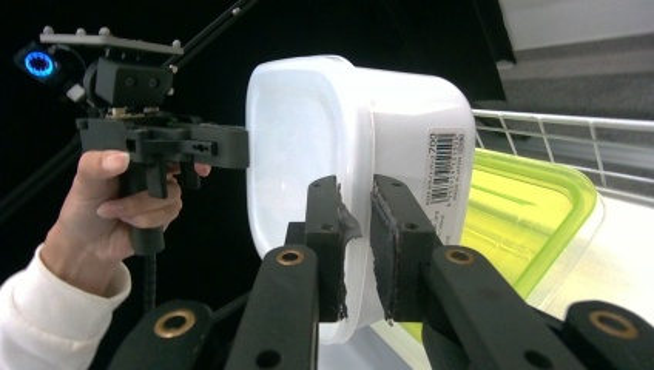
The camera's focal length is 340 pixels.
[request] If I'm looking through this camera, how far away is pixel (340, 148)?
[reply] Its depth is about 4.6 in.
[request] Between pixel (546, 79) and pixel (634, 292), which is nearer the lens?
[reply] Closer: pixel (634, 292)
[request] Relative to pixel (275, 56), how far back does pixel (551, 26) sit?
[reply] Pixel (551, 26) is 14.8 in farther back.
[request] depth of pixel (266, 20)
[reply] It's 43.4 in away.
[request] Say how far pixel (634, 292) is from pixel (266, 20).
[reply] That's roughly 44.4 in.
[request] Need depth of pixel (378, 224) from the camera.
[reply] Somewhere near 3.6 in.
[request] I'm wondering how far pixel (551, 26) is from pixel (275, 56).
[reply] 51.2 in or so.
